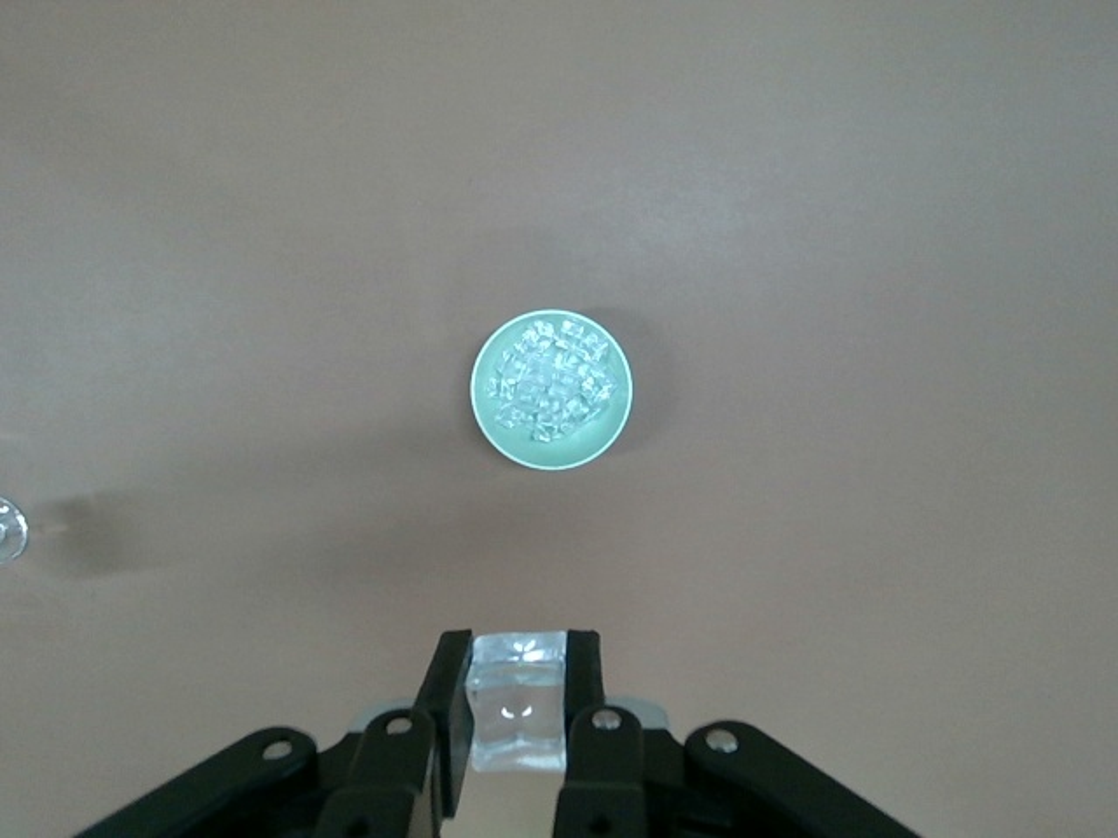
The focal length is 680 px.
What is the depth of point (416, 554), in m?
0.65
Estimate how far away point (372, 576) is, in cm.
65.5
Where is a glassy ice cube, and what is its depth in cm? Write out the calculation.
Pixel: (517, 671)
Edges: (516, 634), (516, 770)
Size in pixels = 770 - 634 = 136 px
True size ~ 2.8 cm
Depth = focal length * true size / size in pixels = 680 * 2.8 / 136 = 14.0 cm
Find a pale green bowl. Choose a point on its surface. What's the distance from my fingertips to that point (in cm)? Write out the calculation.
Where the fingertips would meet: at (518, 667), depth ~ 16.4 cm
Pale green bowl: at (577, 449), depth ~ 59.2 cm
Forward = object depth - fingertip depth = 59.2 - 16.4 = 42.8 cm
Right of the fingertips ~ 2.3 cm
Down from the fingertips ~ -3.5 cm
Straight-line distance = sqrt(forward**2 + right**2 + down**2) = sqrt(42.8**2 + 2.3**2 + (-3.5)**2) = 43.0 cm
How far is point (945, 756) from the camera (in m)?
0.67
